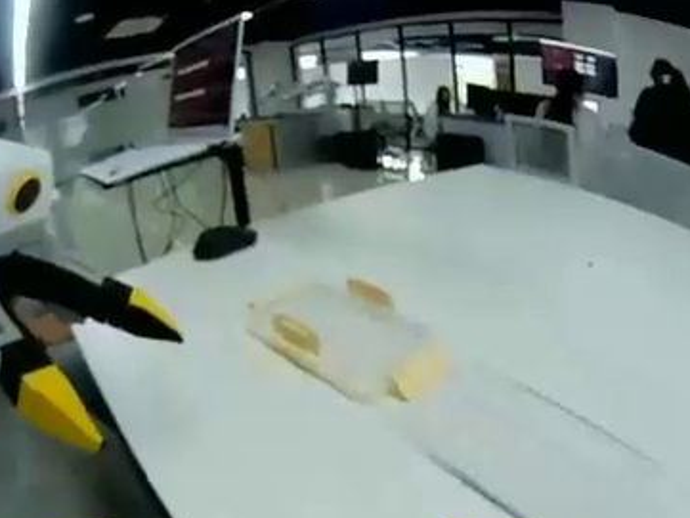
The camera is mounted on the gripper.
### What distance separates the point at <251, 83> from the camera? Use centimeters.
535.0

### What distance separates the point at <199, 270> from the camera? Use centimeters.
52.6

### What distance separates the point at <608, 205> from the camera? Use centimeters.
87.7

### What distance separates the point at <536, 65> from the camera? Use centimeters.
481.7

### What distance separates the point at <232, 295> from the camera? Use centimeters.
45.3

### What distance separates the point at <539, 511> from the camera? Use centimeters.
19.4

